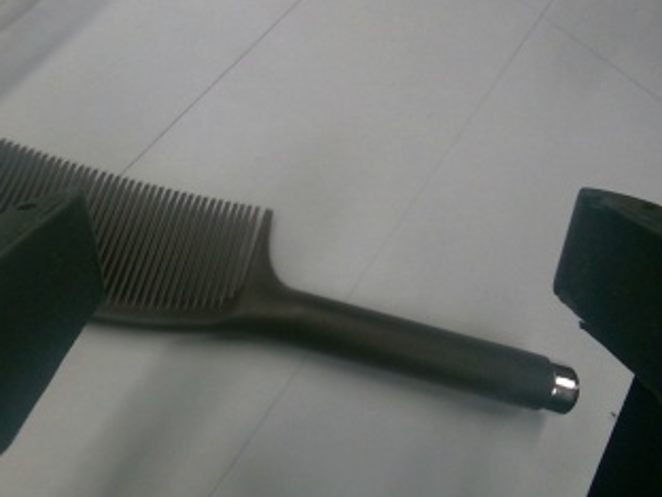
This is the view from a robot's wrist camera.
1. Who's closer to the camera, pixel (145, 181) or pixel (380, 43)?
pixel (145, 181)
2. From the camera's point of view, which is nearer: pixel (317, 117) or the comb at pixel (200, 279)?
the comb at pixel (200, 279)
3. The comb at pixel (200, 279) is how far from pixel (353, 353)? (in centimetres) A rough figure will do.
6 cm
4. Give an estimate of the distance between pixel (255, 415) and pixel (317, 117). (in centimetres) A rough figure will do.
12 cm
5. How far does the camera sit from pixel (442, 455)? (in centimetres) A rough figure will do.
16 cm
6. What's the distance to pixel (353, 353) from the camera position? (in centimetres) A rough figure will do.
15 cm
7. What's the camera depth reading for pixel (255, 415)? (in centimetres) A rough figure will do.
15 cm
